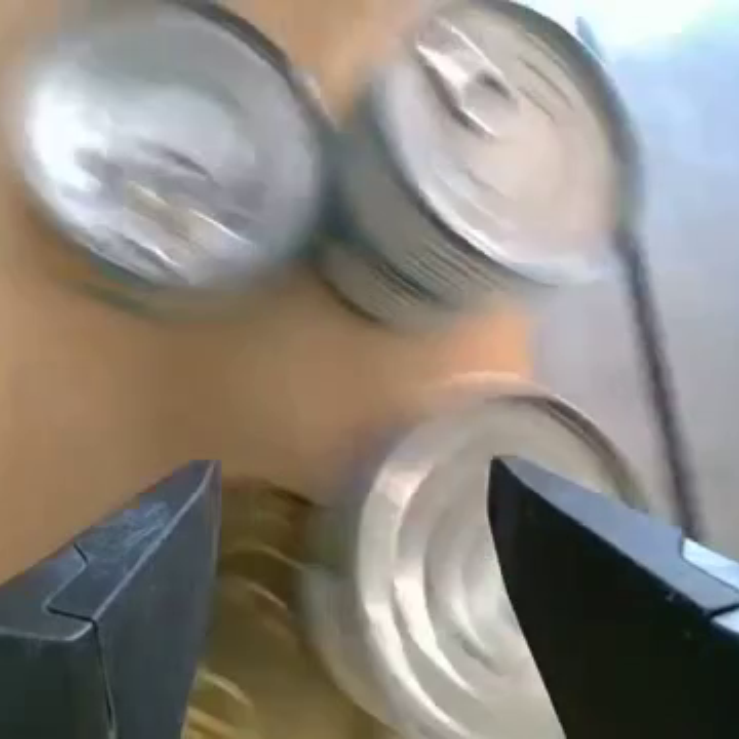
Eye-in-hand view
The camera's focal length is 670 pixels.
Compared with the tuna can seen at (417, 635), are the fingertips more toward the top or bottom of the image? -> Top.
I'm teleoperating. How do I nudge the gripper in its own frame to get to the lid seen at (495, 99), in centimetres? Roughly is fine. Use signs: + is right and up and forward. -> [4, 6, 10]
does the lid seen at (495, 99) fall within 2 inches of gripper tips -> Nope.
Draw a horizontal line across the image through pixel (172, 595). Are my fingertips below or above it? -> Above.
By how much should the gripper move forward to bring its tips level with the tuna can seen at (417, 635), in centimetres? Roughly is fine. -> 7
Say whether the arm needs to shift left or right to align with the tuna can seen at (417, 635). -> right
